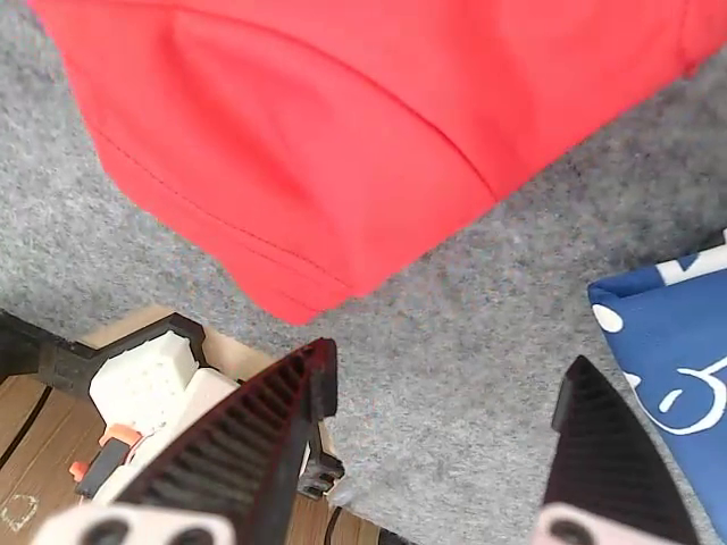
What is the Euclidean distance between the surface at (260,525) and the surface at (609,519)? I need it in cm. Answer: 5.3 cm.
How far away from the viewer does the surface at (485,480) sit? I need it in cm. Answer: 26.1 cm.
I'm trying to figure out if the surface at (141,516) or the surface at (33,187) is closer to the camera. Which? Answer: The surface at (141,516).
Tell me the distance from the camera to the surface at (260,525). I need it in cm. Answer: 7.9 cm.
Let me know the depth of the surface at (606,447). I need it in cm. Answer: 9.4 cm.
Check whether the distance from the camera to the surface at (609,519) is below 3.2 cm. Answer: Nope.
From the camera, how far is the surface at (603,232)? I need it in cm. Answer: 16.8 cm.
